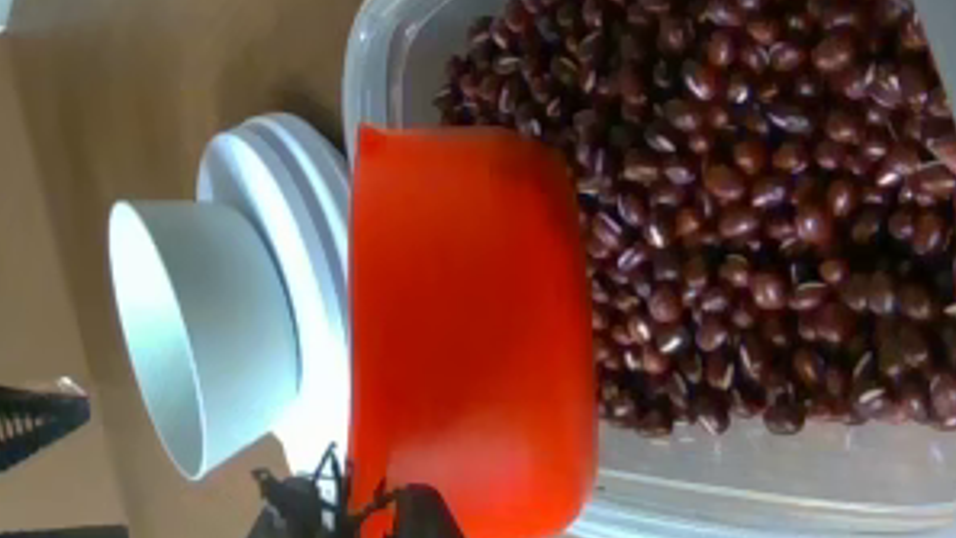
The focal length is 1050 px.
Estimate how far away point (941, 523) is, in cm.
13.0
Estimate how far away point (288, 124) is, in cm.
43.8
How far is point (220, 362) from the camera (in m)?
0.392
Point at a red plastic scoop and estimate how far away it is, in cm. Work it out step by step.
Pixel: (468, 262)
Edge pixels: (355, 339), (590, 339)
Size in pixels = 590 - 355 = 235 px
Physical size ~ 3.0 cm
Distance from the camera = focal length * physical size / size in pixels = 1050 * 3.0 / 235 = 13.4 cm
